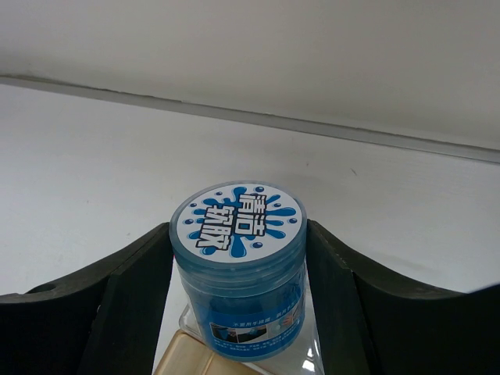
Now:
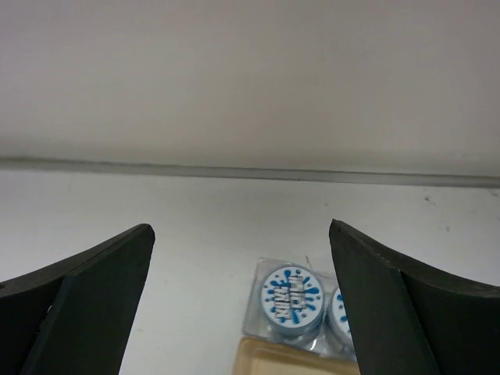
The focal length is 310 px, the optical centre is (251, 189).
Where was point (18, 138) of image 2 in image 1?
[18, 47]
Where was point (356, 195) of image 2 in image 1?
[398, 167]
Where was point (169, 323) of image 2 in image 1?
hidden
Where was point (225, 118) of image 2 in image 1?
[228, 30]
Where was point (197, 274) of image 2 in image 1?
hidden
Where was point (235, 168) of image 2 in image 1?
[246, 111]
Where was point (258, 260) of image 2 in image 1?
hidden
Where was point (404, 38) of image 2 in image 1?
out of view
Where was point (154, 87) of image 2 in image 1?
out of view
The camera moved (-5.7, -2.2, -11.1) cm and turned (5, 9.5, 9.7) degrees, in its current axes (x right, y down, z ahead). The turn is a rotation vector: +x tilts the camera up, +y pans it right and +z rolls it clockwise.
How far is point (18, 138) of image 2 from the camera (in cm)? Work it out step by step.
Same point in image 1: (18, 47)
Lens distortion: small
Corrected for the turn = (18, 47) rotated by (-5, -9.5, -9.7) degrees = (-87, 109)
Parallax in x = -87 − 18 = -105 px
Pixels from centre = -87 − 251 = -338 px
Depth = (focal length × move right − pixels from centre × move ahead) / parallax = (310 × (-5.7) − (-338) × (-11.1)) / (-105) = (-1767 − 3751.8) / (-105) = -5518.8 / (-105) = 52.6 cm
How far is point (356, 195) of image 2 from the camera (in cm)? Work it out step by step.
Same point in image 1: (398, 167)
Lens distortion: small
Corrected for the turn = (398, 167) rotated by (-5, -9.5, -9.7) degrees = (336, 176)
Parallax in x = 336 − 356 = -20 px
Pixels from centre = 336 − 251 = 85 px
Depth = (focal length × move right − pixels from centre × move ahead) / parallax = (310 × (-5.7) − 85 × (-11.1)) / (-20) = (-1767 − (-943.5)) / (-20) = -823.5 / (-20) = 41.2 cm
